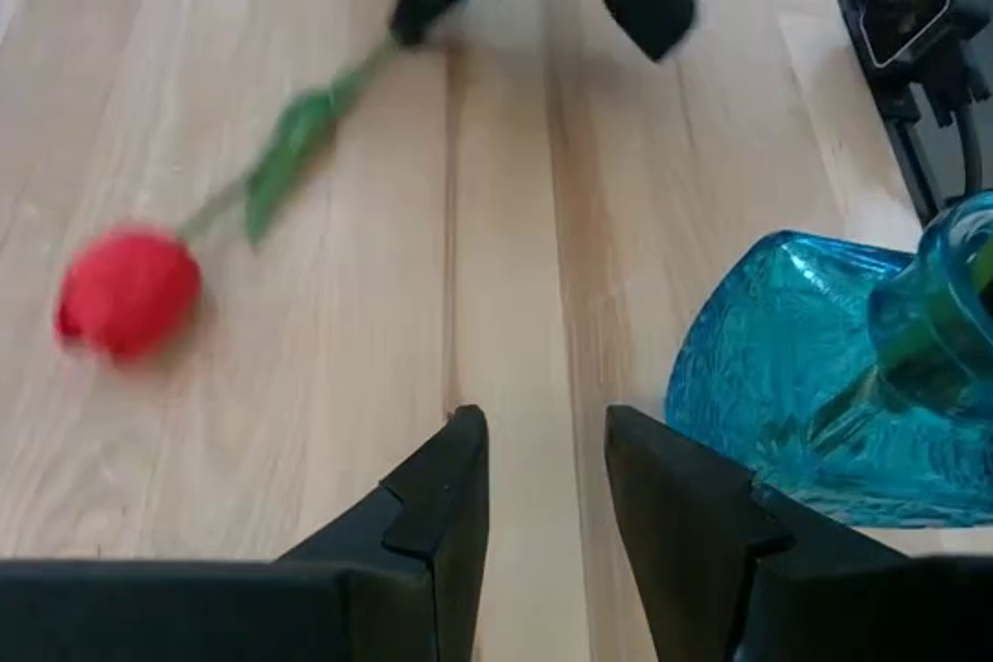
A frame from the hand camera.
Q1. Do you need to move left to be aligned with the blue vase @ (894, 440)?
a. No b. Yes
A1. a.

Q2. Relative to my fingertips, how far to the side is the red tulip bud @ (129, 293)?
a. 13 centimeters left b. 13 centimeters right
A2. a.

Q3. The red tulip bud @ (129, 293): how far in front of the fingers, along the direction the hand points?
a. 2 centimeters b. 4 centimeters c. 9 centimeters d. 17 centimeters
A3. c.

